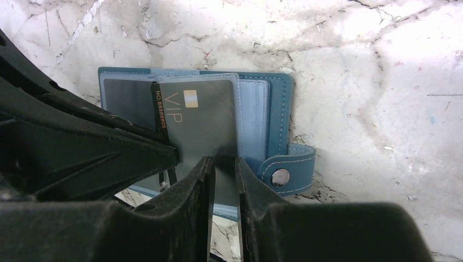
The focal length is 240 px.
Would a line sliding down from the top of the photo reach the VIP card seen at 202,120 before the pocket seen at 218,77?
No
With a gradient filter shading the lower part of the frame, which of the pocket seen at 218,77 or the VIP card seen at 202,120 receives heavier shading?
The VIP card
